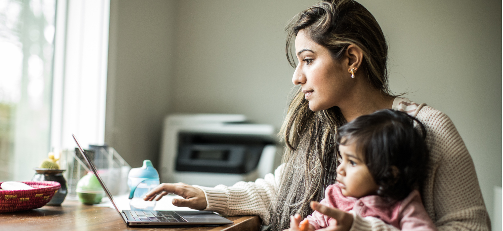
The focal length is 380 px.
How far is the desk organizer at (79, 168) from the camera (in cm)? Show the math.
Endpoints: (61, 167), (131, 167)
Actual span ≈ 24.6 cm
Apparent span = 131 - 61 = 70 px
Distance from the camera = focal length × actual span / apparent span = 380 × 24.6 / 70 = 133.5 cm
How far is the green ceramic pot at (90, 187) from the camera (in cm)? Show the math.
Endpoints: (83, 176), (98, 203)
Actual span ≈ 9.7 cm
Apparent span = √((98 - 83)² + (203 - 176)²) = 31 px
Distance from the camera = focal length × actual span / apparent span = 380 × 9.7 / 31 = 118.9 cm
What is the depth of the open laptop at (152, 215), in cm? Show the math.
Endpoints: (72, 135), (232, 223)
Actual span ≈ 44.2 cm
Apparent span = √((232 - 72)² + (223 - 135)²) = 183 px
Distance from the camera = focal length × actual span / apparent span = 380 × 44.2 / 183 = 91.8 cm
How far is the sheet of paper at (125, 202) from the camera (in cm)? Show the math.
Endpoints: (92, 205), (197, 210)
Actual span ≈ 32.9 cm
Apparent span = √((197 - 92)² + (210 - 205)²) = 105 px
Distance from the camera = focal length × actual span / apparent span = 380 × 32.9 / 105 = 119.1 cm
